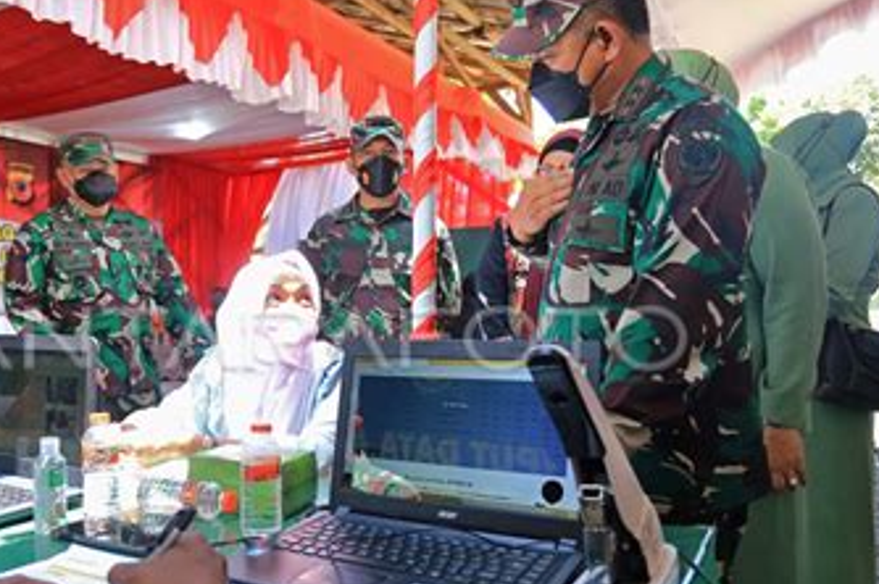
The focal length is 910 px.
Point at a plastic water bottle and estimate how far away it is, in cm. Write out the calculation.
Pixel: (98, 474)
Edges: (98, 414), (98, 537)
Apparent size = 537 - 414 = 123 px
Actual size ~ 16.9 cm
Depth = focal length * actual size / apparent size = 910 * 16.9 / 123 = 125.0 cm
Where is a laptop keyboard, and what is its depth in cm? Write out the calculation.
Pixel: (427, 553)
Edges: (285, 532), (551, 574)
Apparent size = sqrt((551 - 285)**2 + (574 - 532)**2) = 269 px
Actual size ~ 28.4 cm
Depth = focal length * actual size / apparent size = 910 * 28.4 / 269 = 96.1 cm
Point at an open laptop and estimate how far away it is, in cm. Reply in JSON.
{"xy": [438, 495], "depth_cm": 104.8}
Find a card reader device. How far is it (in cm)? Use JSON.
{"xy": [611, 551], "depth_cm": 87.4}
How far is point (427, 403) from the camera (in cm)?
105.6
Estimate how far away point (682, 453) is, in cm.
120.5
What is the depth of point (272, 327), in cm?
164.1
